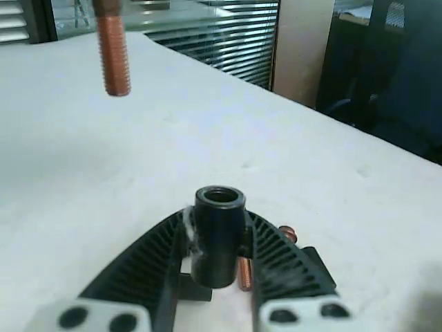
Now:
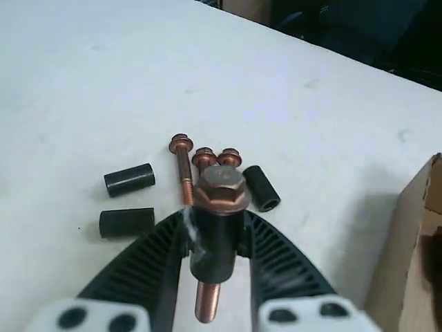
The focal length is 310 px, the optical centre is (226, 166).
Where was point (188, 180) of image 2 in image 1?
hidden
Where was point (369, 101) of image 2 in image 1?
[423, 193]
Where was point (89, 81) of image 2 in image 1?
[162, 150]
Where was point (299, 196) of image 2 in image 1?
[354, 283]
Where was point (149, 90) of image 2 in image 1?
[212, 163]
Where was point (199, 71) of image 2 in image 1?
[258, 150]
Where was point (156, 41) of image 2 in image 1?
[221, 121]
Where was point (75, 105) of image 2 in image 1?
[149, 170]
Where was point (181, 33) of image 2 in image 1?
[242, 115]
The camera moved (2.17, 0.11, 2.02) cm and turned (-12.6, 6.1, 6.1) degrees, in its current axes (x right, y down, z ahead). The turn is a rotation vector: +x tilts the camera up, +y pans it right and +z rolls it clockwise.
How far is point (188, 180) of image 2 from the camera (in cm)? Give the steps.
In image 1: hidden, so can't triangulate
Depth ~ 24.4 cm
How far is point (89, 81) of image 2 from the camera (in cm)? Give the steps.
In image 1: (162, 150)
Lens distortion: small
Without the rotation = (162, 150) rotated by (12.6, -6.1, -6.1) degrees = (118, 88)
Parallax in x = 118 - 89 = 29 px
Pixels from centre = 118 - 226 = -108 px
Depth = (focal length * move right - pixels from centre * move ahead) / parallax = (310 * 2.17 - (-108) * 2.02) / 29 = (672.7 - (-218.16)) / 29 = 890.86 / 29 = 30.7 cm
